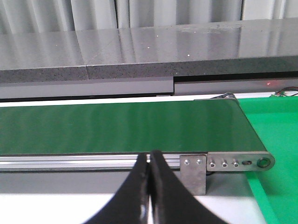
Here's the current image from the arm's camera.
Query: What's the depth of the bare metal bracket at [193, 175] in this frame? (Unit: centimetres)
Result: 30.6 cm
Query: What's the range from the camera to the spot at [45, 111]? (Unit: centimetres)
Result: 42.7 cm
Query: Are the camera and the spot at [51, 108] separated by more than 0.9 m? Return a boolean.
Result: False
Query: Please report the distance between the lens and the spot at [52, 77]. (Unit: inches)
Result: 23.7 in
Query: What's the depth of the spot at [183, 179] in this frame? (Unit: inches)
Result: 12.2 in
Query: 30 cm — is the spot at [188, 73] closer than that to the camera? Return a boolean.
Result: False
